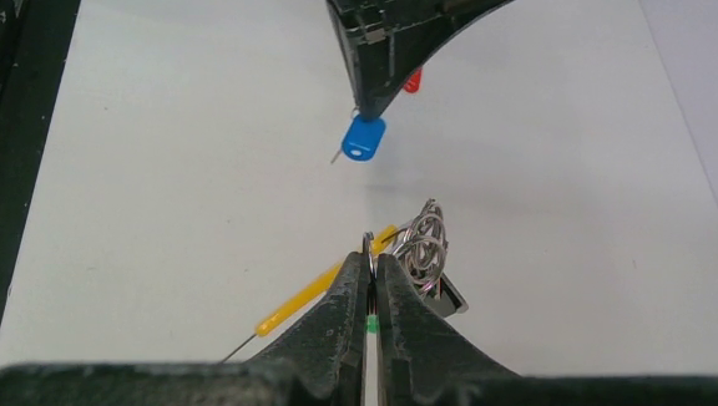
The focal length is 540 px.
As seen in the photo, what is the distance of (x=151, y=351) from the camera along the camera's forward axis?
326mm

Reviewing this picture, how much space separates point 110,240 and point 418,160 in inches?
10.06

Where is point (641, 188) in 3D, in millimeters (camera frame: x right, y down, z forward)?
(317, -16, 587)

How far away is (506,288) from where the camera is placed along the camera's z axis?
452 millimetres

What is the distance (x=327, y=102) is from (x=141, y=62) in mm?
148

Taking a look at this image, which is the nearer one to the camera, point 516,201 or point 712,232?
point 516,201

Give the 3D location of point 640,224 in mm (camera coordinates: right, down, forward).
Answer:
(300, 23, 558)

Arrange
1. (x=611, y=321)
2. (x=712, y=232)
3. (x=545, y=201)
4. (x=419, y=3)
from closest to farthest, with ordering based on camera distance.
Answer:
1. (x=419, y=3)
2. (x=611, y=321)
3. (x=545, y=201)
4. (x=712, y=232)

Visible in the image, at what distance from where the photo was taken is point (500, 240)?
47.3cm

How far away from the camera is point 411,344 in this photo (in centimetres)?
8.5

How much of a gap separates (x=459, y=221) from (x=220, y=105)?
8.65 inches

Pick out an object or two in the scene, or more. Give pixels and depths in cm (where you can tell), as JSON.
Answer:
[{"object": "blue key", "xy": [363, 137], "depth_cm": 34.0}, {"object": "keyring", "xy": [423, 248]}]

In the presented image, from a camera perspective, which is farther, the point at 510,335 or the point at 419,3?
the point at 510,335

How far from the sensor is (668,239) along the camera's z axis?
22.28 inches

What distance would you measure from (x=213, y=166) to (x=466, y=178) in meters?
0.225

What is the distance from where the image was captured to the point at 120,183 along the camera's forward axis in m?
0.363

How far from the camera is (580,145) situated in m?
0.578

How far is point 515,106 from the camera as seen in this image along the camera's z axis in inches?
22.16
